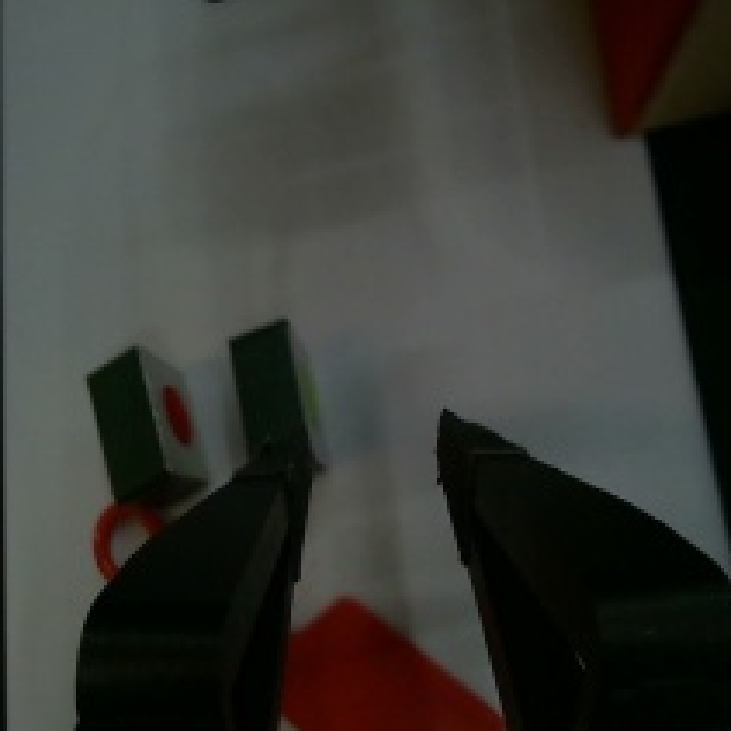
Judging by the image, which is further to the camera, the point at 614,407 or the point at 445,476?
the point at 614,407

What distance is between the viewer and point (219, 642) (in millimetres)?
69

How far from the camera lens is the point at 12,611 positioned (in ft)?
0.667

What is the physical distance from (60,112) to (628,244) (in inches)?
9.67

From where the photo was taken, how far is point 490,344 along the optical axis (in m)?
0.207

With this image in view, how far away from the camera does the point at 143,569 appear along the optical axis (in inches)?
3.12

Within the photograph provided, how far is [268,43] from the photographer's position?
239 millimetres

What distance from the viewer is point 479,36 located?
0.230 m

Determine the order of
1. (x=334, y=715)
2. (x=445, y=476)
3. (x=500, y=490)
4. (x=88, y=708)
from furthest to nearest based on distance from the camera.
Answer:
(x=334, y=715) > (x=445, y=476) > (x=500, y=490) > (x=88, y=708)

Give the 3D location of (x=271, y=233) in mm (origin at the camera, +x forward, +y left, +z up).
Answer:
(222, 38, 40)

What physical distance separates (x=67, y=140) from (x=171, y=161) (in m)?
0.051

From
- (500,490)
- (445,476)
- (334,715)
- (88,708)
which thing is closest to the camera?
(88,708)

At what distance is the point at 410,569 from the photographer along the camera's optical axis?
0.640ft

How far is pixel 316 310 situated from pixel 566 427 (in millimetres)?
100

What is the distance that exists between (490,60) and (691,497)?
0.487 ft

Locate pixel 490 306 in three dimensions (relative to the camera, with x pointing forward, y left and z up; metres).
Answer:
(0.210, -0.048, 0.017)

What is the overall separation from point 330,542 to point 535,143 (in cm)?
14.2

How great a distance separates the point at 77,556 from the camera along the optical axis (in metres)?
0.205

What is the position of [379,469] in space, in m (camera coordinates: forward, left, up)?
(0.202, -0.005, -0.029)

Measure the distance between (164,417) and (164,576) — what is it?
0.377ft

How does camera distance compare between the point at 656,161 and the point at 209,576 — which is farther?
the point at 656,161

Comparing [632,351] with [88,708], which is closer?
[88,708]

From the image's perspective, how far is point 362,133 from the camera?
22.7 centimetres
